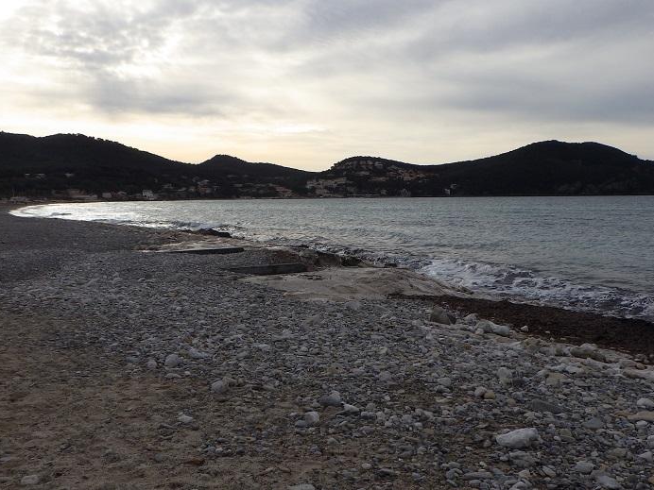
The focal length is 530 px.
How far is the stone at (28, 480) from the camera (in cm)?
418.0
